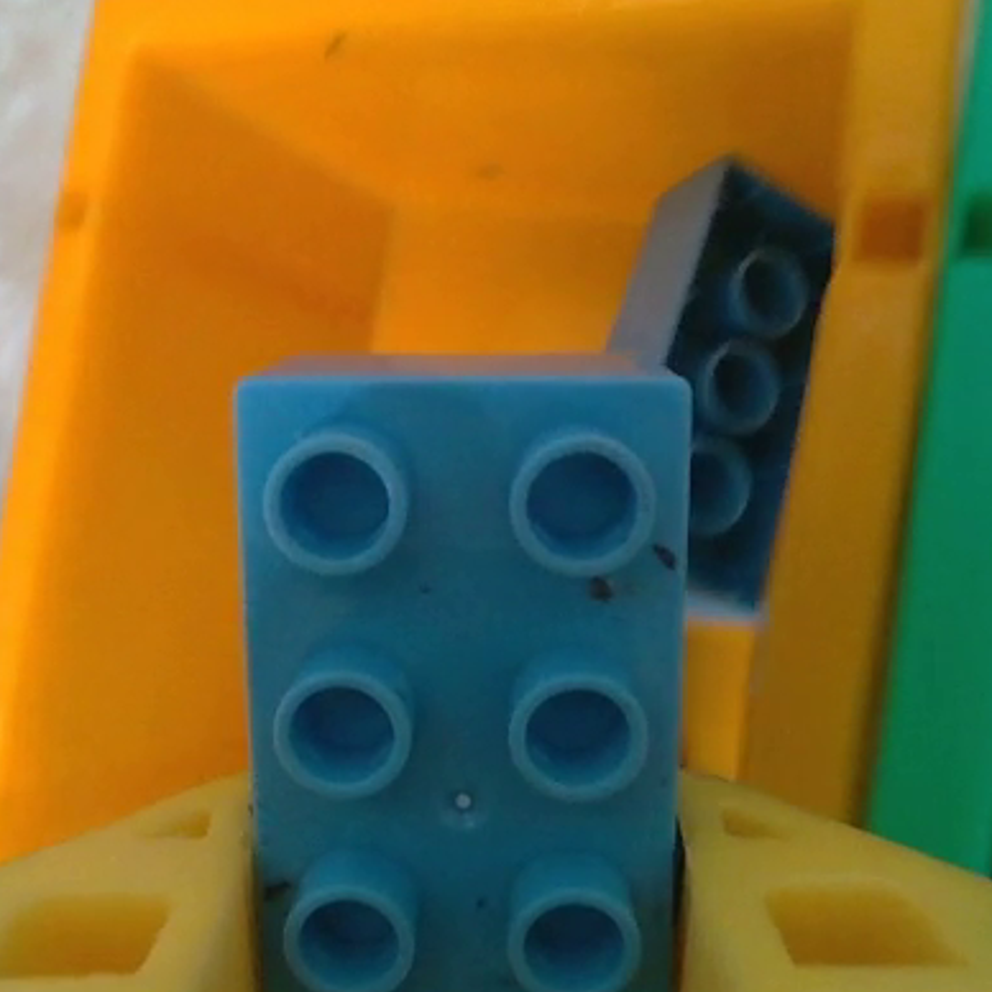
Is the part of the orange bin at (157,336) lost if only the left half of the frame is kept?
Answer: No
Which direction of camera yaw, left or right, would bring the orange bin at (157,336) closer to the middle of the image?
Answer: Left
